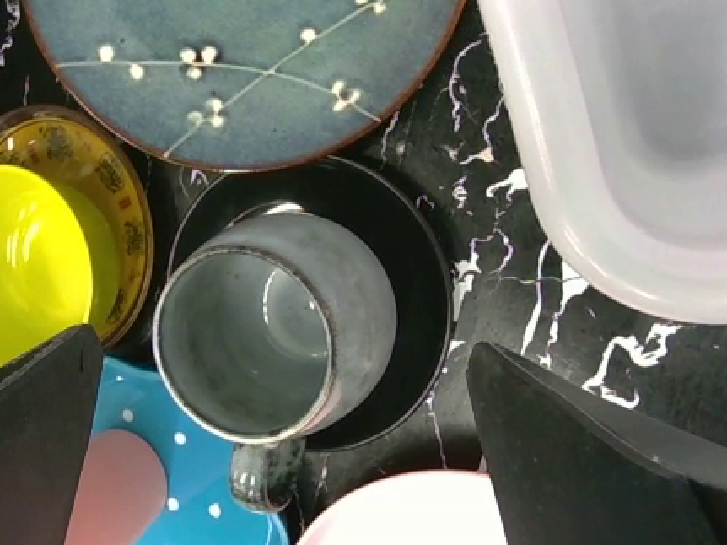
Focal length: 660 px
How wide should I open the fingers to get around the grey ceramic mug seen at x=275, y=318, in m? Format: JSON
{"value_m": 0.090}

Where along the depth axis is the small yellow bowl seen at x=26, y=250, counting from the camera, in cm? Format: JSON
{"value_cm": 39.4}

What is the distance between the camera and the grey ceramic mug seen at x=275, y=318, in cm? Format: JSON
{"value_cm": 34.5}

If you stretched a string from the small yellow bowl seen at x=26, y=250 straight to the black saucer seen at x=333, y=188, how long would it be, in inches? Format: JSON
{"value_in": 7.8}

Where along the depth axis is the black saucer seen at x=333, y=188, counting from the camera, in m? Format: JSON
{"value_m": 0.311}

